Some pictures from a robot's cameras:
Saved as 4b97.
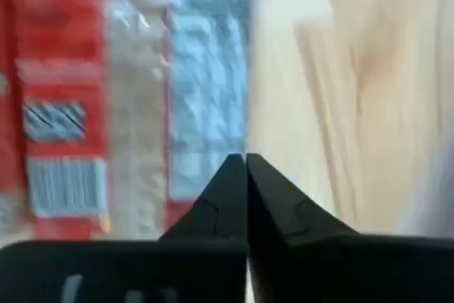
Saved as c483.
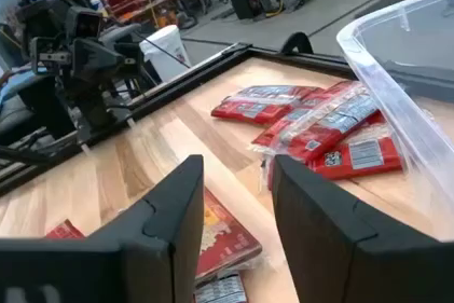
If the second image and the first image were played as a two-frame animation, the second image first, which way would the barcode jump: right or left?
left
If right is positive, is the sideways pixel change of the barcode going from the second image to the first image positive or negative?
negative
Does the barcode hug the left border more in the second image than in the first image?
no
